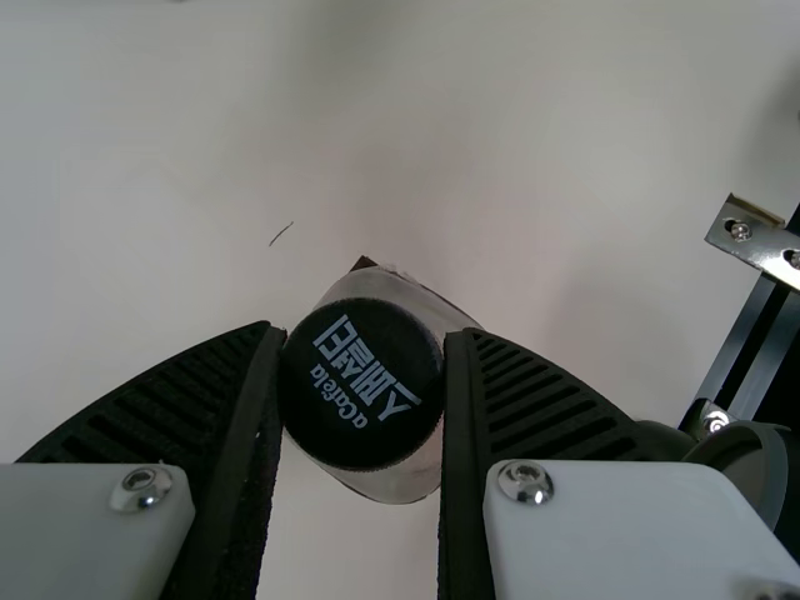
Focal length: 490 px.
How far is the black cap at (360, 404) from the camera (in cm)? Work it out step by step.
True size ~ 3.9 cm
Edge pixels: (360, 299), (360, 469)
Apparent size = 469 - 299 = 170 px
Depth = focal length * true size / apparent size = 490 * 3.9 / 170 = 11.2 cm
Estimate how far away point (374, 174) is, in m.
0.345
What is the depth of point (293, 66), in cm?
37.1
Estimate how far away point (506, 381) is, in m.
0.101
